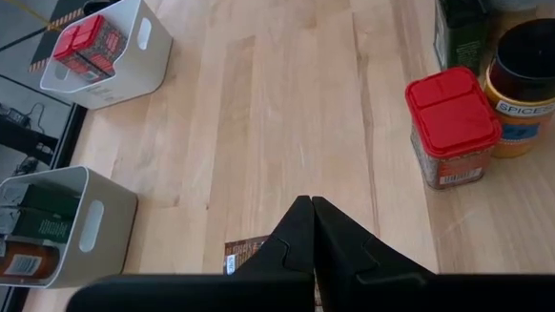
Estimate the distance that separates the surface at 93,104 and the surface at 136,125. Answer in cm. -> It's about 11.4 cm.
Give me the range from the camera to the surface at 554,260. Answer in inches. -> Its depth is about 8.7 in.
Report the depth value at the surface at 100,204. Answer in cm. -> The depth is 36.3 cm.
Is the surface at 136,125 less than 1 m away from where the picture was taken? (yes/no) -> Yes
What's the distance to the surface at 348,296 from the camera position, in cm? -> 6.1 cm from the camera.
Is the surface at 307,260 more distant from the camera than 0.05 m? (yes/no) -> Yes
